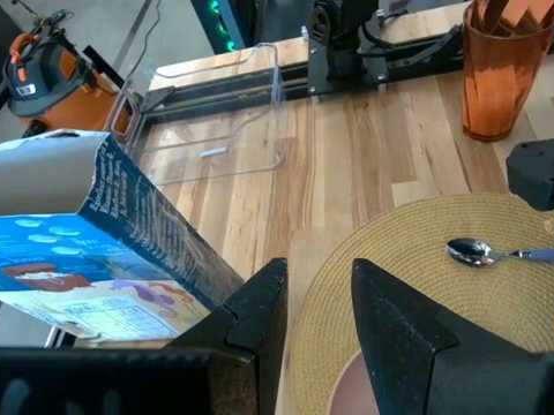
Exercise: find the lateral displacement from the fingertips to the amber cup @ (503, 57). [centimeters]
right 21.4 cm
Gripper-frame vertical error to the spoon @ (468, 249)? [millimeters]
down 123 mm
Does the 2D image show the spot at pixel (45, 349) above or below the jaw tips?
below
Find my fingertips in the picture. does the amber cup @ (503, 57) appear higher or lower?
higher
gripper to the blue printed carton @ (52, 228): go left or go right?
left
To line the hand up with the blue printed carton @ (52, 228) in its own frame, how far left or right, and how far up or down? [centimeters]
left 15.8 cm / down 3.4 cm
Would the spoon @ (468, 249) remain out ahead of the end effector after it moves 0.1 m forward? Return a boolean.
true
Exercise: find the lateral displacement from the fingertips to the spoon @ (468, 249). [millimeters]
right 182 mm
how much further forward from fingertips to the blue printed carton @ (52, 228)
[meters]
0.115 m
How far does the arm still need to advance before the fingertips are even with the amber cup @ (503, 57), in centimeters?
32.6 cm
